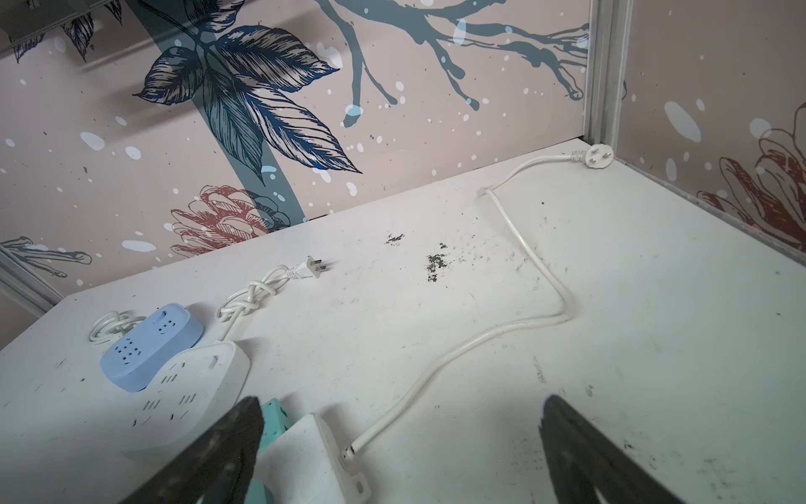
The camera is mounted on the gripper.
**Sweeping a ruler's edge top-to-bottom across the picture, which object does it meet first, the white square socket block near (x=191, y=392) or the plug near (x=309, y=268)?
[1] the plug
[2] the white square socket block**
1

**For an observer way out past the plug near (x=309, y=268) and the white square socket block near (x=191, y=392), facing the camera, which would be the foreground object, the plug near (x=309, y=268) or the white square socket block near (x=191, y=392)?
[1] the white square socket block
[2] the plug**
2

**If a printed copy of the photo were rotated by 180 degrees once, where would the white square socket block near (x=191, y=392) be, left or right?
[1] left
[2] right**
2

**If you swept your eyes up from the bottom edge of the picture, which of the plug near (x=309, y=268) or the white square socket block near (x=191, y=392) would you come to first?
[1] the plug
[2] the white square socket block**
2

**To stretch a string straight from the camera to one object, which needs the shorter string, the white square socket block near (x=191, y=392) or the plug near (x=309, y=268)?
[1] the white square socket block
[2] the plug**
1

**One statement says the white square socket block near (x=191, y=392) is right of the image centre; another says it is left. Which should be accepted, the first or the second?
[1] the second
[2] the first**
1

